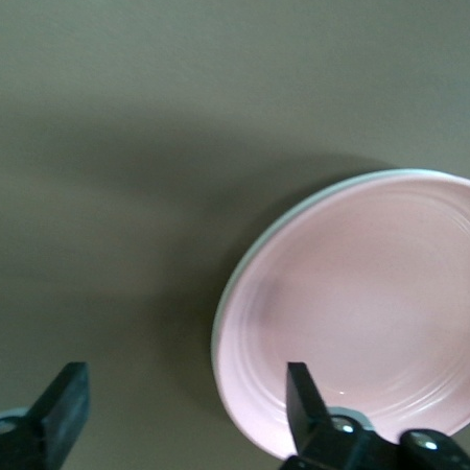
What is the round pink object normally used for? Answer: Serving or holding food
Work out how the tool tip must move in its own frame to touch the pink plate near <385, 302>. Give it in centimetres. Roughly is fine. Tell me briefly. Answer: 12 centimeters right, 1 centimeter up and 9 centimeters forward, gripper frame.
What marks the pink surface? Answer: It has faint curved rings and shiny highlights.
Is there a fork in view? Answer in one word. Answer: No
